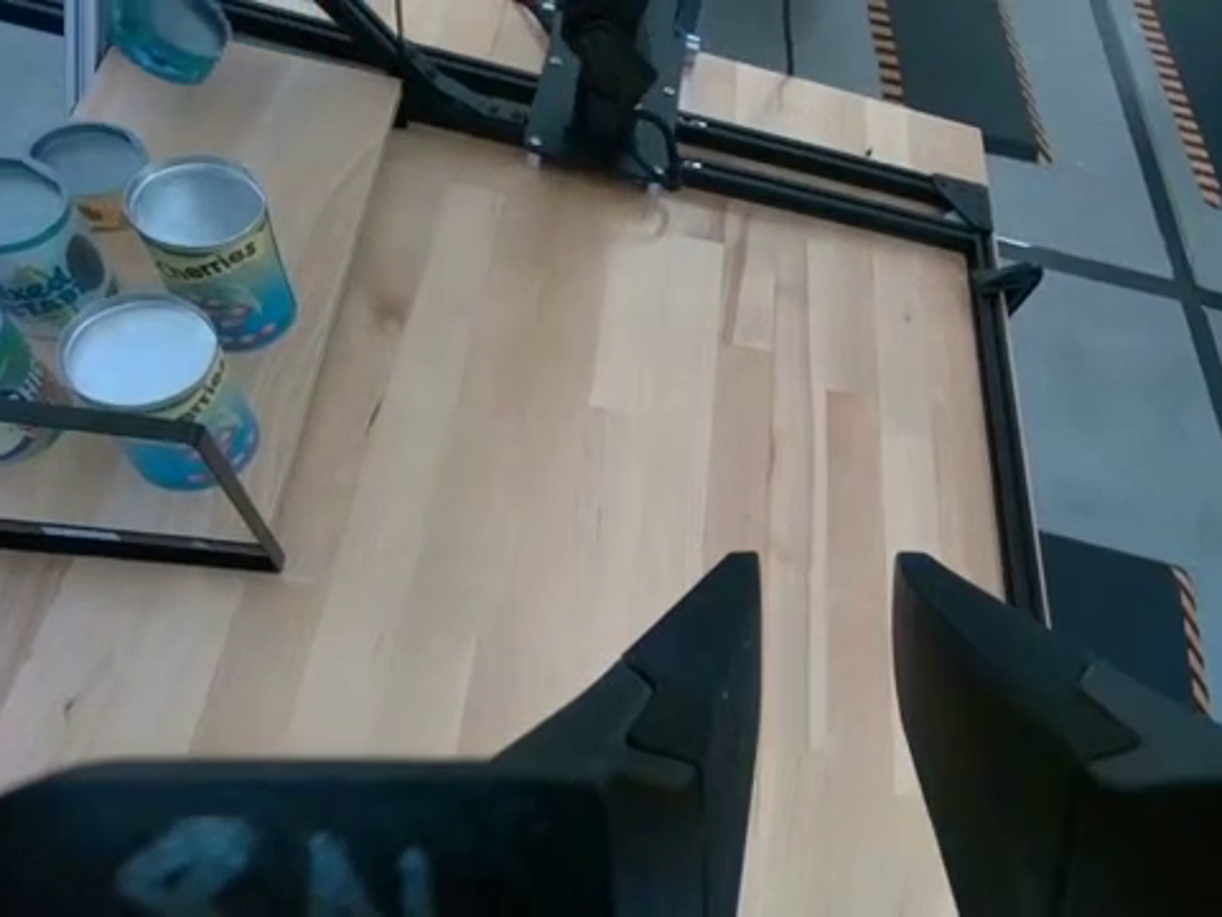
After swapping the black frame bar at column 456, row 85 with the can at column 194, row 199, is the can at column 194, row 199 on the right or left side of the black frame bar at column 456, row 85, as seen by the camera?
Right
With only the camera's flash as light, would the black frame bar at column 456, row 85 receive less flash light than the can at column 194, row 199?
Yes
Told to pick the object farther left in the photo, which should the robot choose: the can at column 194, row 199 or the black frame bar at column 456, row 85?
The can
